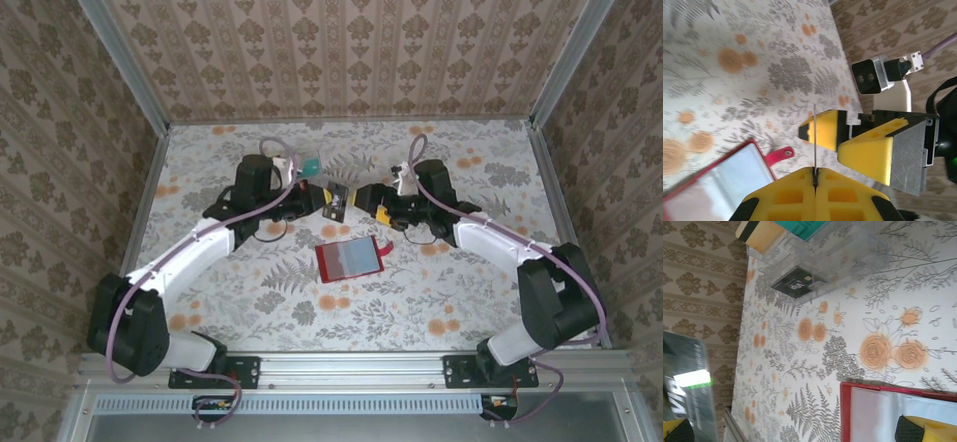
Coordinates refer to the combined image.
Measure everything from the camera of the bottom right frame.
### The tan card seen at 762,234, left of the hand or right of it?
left

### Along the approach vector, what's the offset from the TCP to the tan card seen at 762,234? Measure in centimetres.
28.6

